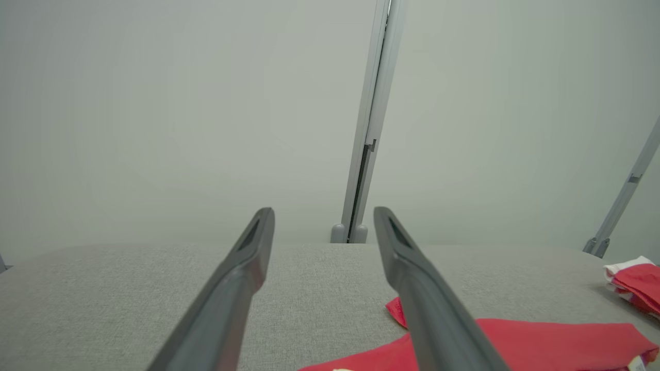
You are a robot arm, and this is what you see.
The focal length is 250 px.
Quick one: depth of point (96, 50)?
Depth: 50.9 cm.

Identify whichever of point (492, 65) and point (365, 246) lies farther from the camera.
Point (492, 65) sits farther back.

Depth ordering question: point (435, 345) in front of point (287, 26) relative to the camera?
yes

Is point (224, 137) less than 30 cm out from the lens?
no

